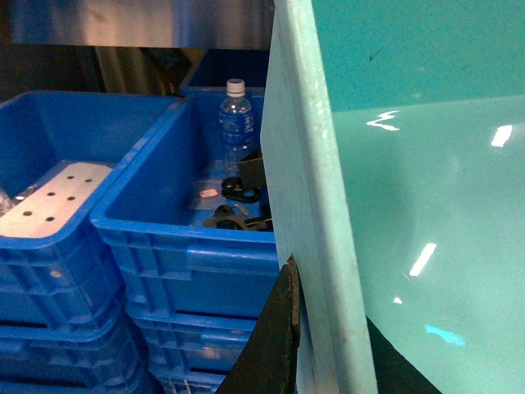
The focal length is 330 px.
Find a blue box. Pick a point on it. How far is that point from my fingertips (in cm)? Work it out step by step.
Where the fingertips would meet: at (299, 280), depth ≈ 10.0 cm
Blue box: at (181, 267), depth ≈ 36.9 cm
Forward = object depth - fingertip depth = 36.9 - 10.0 = 26.9 cm
Right of the fingertips ≈ -10.6 cm
Down from the fingertips ≈ 4.6 cm
Straight-line distance = √(forward² + right² + down²) = √(26.9² + (-10.6)² + 4.6²) = 29.3 cm
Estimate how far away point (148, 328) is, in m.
0.444
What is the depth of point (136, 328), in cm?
46.9
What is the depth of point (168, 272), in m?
0.378
